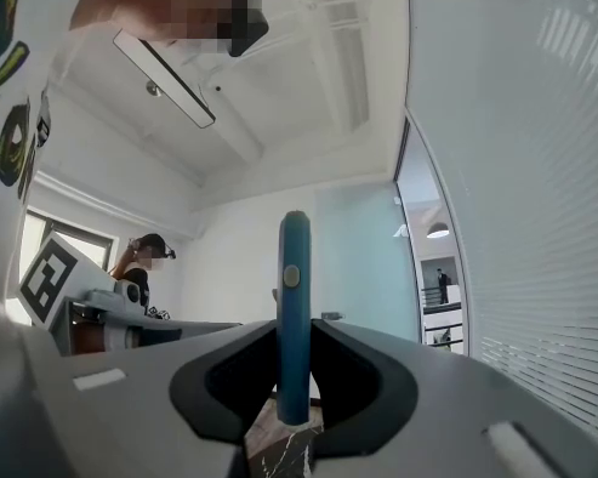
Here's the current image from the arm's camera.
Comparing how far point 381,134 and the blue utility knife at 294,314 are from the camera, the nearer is the blue utility knife at 294,314.
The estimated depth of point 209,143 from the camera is 2.4 meters.
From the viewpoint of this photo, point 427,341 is 1.6 meters away.
